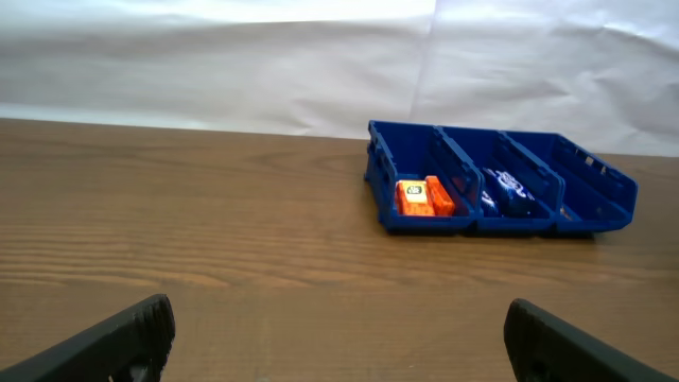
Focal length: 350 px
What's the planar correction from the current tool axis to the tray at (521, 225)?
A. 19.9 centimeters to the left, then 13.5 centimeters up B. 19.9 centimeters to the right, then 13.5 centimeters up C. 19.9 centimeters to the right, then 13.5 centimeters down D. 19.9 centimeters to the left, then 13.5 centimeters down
C
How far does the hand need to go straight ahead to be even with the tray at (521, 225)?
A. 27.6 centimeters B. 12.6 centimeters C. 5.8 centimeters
A
